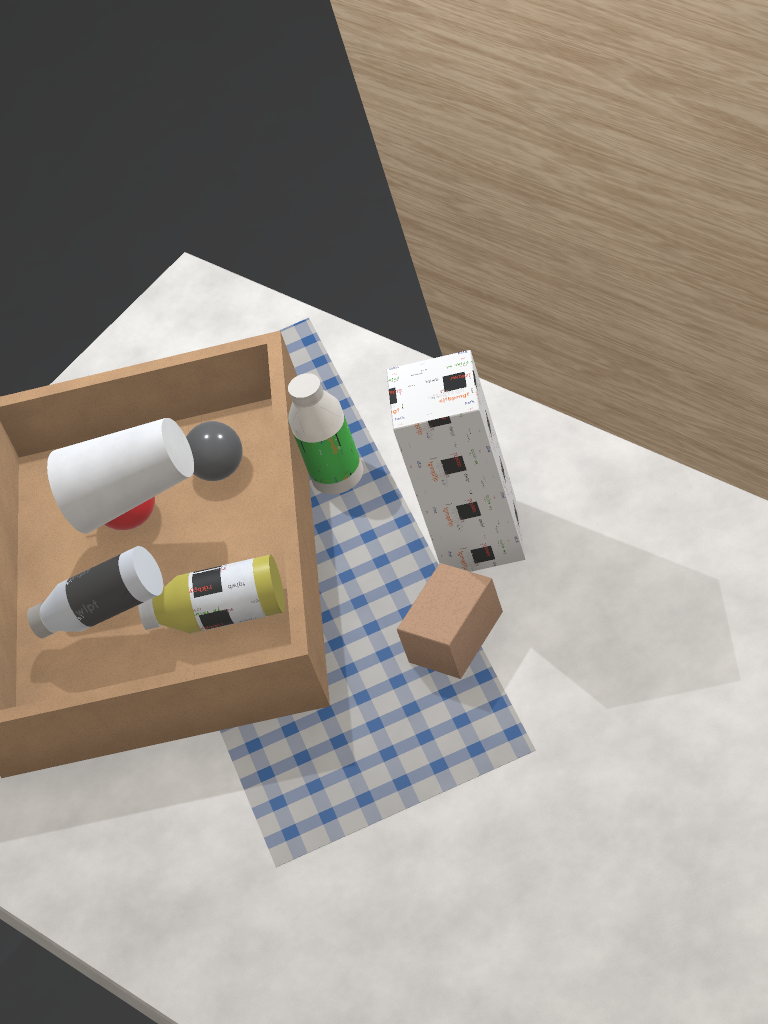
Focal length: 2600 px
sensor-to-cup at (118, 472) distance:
233 cm
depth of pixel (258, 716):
226 cm
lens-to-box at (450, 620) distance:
223 cm
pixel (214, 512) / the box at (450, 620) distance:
32 cm
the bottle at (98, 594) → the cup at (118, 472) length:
11 cm
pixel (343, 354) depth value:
254 cm
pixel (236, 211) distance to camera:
403 cm
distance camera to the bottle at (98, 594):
231 cm
